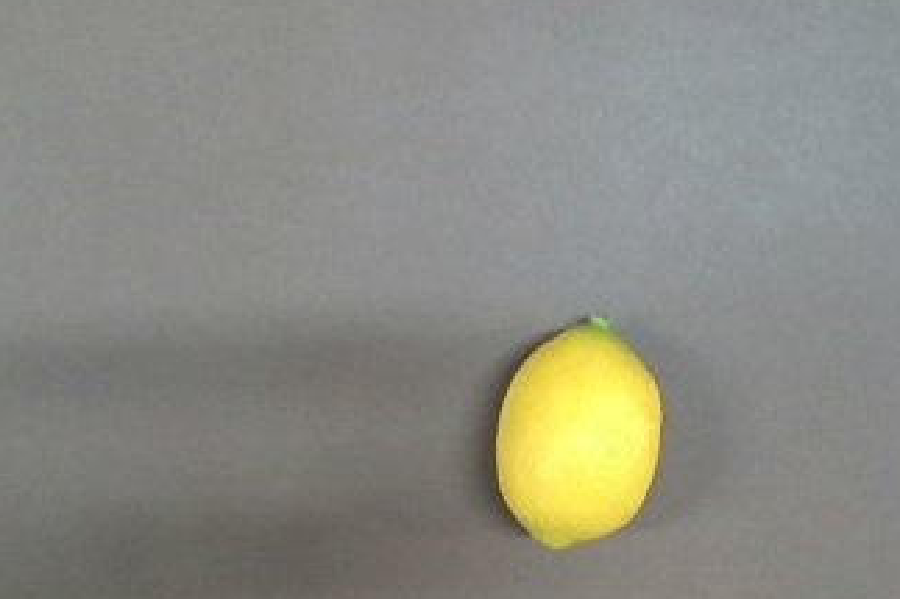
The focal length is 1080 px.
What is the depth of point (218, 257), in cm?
45.3
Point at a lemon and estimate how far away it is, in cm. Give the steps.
Position in the image: (580, 424)
Edges: (579, 324), (579, 541)
Span in the image = 541 − 324 = 217 px
Real span ≈ 8.3 cm
Depth = focal length × real span ÷ span in the image = 1080 × 8.3 ÷ 217 = 41.3 cm
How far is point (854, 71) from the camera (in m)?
0.431
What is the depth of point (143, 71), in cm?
44.5
